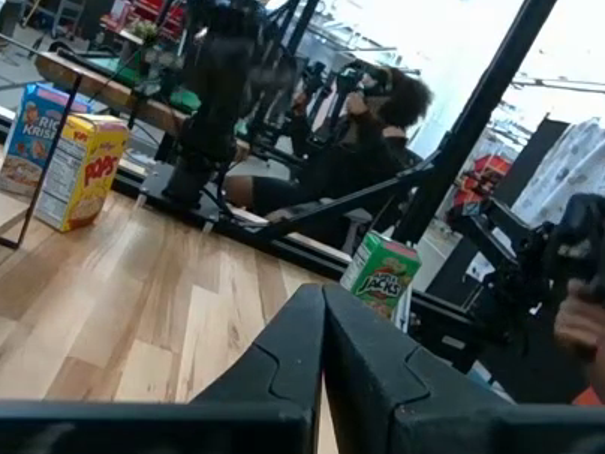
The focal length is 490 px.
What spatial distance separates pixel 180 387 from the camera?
39.7 centimetres

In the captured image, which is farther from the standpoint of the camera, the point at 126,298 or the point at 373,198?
the point at 373,198

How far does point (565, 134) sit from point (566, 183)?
0.484 metres

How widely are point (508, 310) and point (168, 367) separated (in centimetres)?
68.9

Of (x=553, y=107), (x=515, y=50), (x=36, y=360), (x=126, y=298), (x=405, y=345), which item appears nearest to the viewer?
(x=405, y=345)

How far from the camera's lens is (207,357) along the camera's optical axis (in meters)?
0.453

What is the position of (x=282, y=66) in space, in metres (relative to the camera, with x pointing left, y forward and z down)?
(0.025, 0.583, -0.194)

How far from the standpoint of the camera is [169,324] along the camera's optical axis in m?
0.472

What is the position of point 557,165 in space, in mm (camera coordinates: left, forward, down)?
(-1664, 3222, -402)

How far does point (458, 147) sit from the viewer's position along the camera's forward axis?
76.7cm

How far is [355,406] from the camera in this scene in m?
0.077

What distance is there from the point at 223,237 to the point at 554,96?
171.51 inches

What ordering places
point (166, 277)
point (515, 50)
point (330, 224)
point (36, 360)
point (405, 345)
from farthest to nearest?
point (330, 224)
point (515, 50)
point (166, 277)
point (36, 360)
point (405, 345)

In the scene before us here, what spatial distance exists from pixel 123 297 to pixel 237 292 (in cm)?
16.3

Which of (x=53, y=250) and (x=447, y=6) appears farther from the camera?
(x=447, y=6)

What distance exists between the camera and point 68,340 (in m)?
0.380

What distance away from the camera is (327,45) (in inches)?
179.14

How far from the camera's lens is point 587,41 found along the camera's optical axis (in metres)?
4.136

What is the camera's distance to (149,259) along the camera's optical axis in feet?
1.883

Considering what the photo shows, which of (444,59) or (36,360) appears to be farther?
(444,59)

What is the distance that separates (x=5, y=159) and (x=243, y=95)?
287 mm

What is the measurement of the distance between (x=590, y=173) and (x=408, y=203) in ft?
8.291

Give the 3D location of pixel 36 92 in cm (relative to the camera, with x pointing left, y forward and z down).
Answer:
(29.7, 52.5, -15.1)
